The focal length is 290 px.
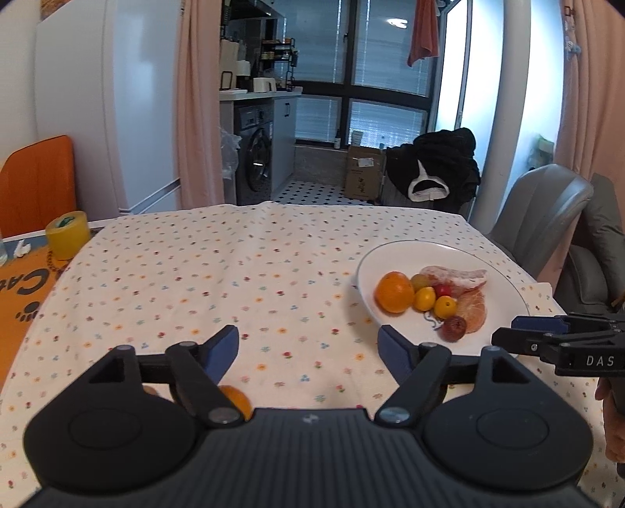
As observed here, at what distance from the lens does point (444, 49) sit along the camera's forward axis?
1.74 meters

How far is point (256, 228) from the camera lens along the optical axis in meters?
0.44

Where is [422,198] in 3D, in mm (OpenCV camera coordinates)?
(480, -266, 1150)

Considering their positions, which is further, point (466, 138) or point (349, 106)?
point (349, 106)

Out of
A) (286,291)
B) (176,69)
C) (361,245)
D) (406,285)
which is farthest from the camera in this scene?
(176,69)

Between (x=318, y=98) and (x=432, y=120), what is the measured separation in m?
1.10

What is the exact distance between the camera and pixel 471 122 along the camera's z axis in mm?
1392

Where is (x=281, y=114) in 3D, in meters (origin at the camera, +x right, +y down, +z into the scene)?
(-0.230, -1.169, 2.105)

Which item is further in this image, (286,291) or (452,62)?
(452,62)

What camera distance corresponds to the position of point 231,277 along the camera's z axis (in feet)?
1.08

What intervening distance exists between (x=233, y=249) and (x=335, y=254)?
0.14 m

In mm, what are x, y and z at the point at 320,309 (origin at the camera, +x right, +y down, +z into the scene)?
(11, 50, 302)

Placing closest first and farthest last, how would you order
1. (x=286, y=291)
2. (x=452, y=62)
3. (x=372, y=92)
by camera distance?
(x=286, y=291), (x=452, y=62), (x=372, y=92)

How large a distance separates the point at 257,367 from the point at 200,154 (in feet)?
3.58

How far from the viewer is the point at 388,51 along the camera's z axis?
2069 mm

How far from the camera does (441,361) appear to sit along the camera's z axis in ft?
0.27

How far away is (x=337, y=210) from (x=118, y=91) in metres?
0.76

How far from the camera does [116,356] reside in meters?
0.08

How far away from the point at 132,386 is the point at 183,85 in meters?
1.18

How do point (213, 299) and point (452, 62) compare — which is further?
point (452, 62)

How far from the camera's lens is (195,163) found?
1100 millimetres

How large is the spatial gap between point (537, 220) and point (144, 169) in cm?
148.7

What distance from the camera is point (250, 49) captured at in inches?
85.33
